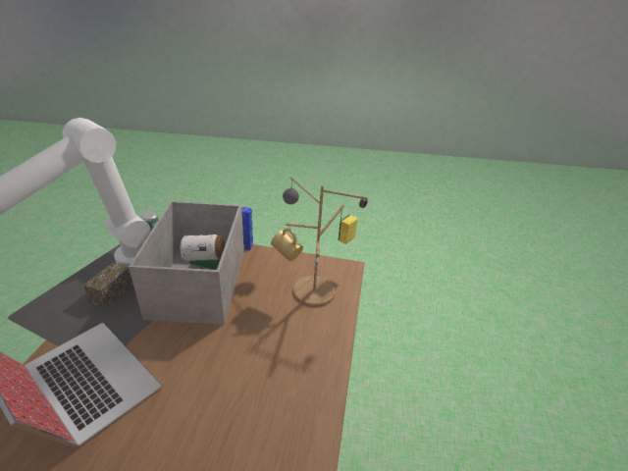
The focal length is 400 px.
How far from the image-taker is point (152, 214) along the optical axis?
5.125 feet

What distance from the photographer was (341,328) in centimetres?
129.6

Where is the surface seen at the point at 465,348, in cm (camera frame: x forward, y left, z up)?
(231.0, -87.8, -65.7)

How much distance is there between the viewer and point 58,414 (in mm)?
993

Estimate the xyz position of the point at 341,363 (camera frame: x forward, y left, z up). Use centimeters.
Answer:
(118.2, -8.3, -38.0)

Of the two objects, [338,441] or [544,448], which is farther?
[544,448]

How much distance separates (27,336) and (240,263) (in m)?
1.533

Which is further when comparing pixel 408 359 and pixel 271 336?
pixel 408 359

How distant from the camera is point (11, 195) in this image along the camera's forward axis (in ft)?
3.535

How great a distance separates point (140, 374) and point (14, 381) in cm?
28.2

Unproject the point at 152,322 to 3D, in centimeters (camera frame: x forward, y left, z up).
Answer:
(127.0, 51.4, -27.7)

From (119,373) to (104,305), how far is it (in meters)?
0.288

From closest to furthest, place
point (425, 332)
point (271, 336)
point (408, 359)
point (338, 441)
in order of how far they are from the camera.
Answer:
point (338, 441), point (271, 336), point (408, 359), point (425, 332)

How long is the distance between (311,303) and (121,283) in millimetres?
644

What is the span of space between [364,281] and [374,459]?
1.196 meters

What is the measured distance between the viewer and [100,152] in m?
1.199

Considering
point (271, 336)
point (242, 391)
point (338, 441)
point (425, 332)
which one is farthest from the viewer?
point (425, 332)

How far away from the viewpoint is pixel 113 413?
1003mm

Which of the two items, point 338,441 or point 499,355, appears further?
point 499,355

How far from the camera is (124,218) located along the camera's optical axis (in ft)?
4.501

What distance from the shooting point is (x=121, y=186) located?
4.334ft

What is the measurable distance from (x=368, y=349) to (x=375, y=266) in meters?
0.766

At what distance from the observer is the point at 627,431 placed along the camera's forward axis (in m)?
1.947
